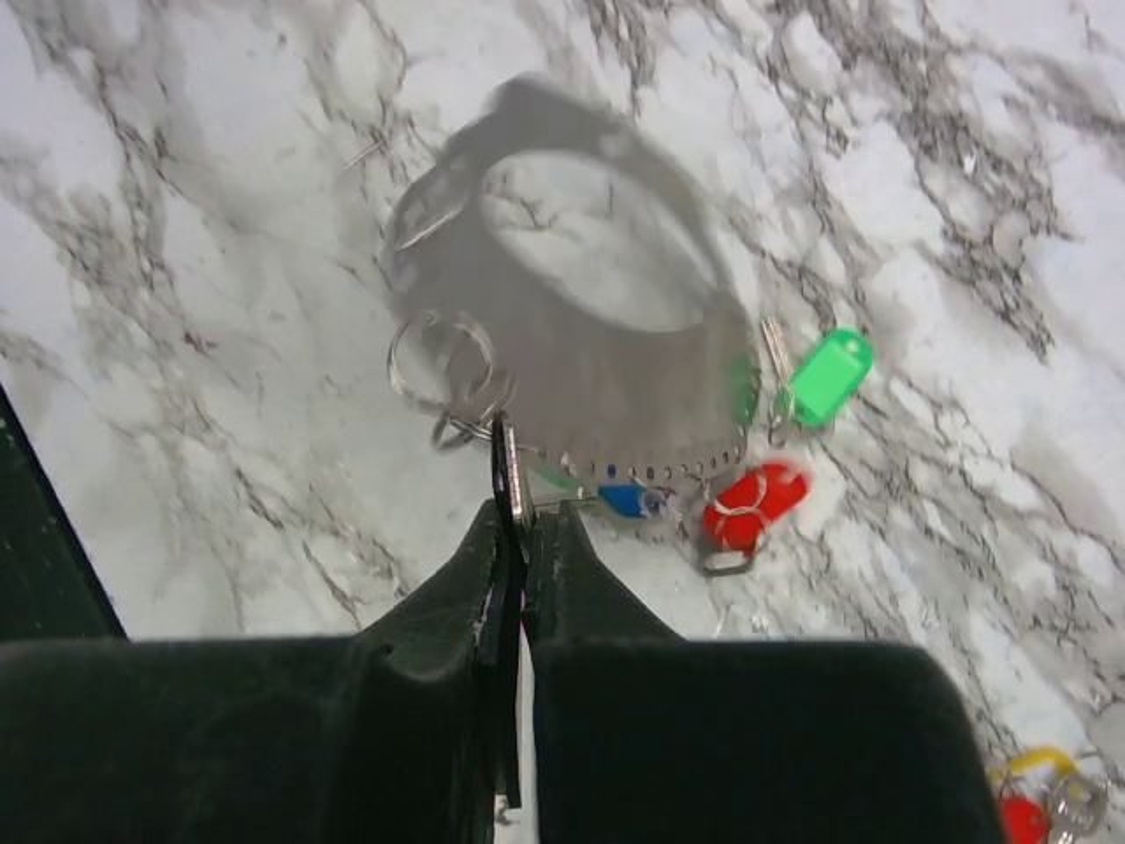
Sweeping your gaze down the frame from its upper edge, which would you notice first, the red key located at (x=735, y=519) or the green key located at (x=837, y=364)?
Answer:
The green key.
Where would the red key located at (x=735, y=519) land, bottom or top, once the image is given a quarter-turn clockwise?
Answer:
Bottom.
